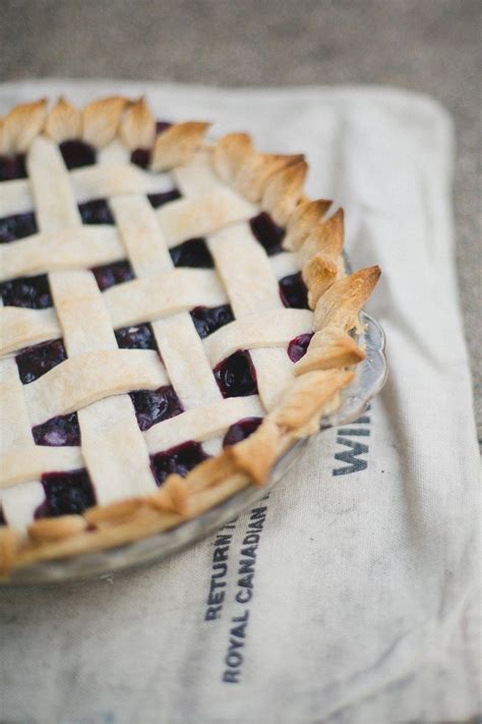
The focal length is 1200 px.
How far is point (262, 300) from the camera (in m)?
0.653
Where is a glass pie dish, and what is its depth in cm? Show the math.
Pixel: (231, 505)
Endpoints: (11, 585), (386, 371)
Size in the image = √((386 − 11)² + (585 − 371)²) = 432 px
Actual size ≈ 20.0 cm
Distance from the camera = focal length × actual size ÷ size in the image = 1200 × 20.0 ÷ 432 = 55.6 cm
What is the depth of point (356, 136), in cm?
83.7
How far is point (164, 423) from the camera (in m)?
0.603
